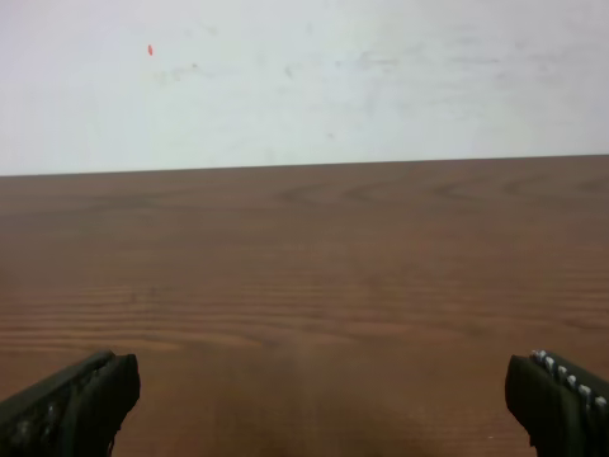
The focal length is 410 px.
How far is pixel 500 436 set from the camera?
0.246 metres

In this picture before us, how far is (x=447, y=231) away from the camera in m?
0.444

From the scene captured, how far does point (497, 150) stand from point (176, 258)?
47.5 centimetres

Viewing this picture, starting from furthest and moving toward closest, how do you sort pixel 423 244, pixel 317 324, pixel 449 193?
pixel 449 193, pixel 423 244, pixel 317 324

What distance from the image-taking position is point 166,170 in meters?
0.620

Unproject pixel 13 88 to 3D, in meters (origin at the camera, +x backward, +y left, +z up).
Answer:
(-0.569, 0.390, 0.188)

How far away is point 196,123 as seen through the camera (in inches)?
23.16

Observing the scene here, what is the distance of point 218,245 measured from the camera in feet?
1.453

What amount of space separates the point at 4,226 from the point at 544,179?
2.241ft

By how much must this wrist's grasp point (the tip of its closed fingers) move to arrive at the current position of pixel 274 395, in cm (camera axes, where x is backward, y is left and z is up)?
(-18.7, 2.4, -8.0)

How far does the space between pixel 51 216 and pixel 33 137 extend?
0.530 feet

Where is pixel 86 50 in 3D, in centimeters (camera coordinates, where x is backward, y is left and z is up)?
(-54.3, 28.0, 23.0)

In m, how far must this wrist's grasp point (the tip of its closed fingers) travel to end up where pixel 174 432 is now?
0.212

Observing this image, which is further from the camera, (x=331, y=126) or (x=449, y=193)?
(x=331, y=126)

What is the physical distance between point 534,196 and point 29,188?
678mm

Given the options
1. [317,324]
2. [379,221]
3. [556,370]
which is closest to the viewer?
[556,370]

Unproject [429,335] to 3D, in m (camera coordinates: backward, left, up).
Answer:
(-0.318, -0.098, -0.084)

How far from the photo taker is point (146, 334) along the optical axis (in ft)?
1.111

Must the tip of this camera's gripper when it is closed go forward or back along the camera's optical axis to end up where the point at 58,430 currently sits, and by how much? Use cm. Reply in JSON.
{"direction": "back", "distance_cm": 2.3}

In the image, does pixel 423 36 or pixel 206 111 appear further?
pixel 206 111

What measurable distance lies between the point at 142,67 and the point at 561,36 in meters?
0.553

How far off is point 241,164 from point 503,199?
364mm

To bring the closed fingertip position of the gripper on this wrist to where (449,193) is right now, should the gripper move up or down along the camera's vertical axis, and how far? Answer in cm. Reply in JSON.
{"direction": "up", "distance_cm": 7.9}

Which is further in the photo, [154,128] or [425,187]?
[154,128]

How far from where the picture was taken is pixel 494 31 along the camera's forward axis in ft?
1.705

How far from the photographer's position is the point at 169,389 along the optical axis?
11.48 inches

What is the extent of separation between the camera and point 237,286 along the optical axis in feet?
1.261
